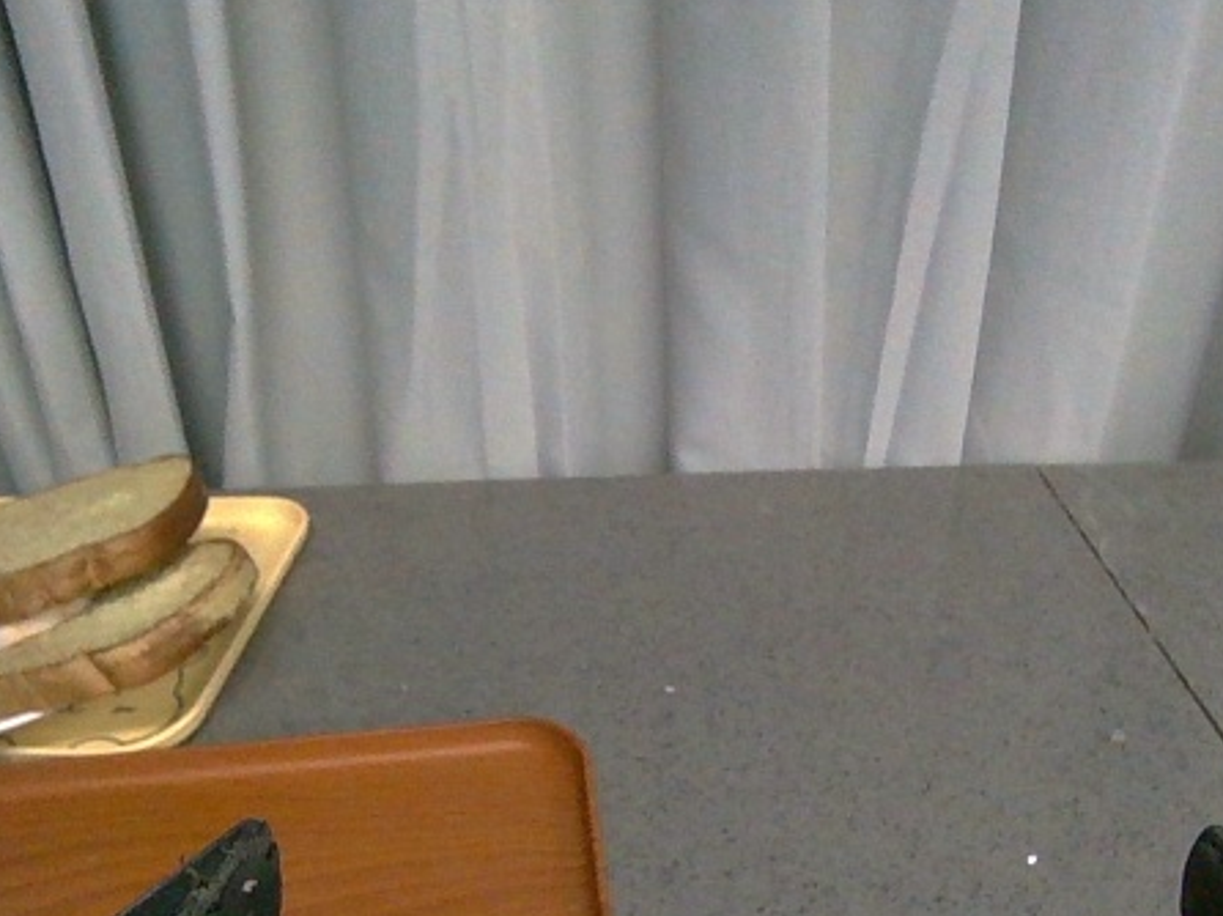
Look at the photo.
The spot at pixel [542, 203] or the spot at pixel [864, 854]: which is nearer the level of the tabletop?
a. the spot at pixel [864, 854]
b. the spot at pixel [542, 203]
a.

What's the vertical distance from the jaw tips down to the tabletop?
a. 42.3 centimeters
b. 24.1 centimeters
b.

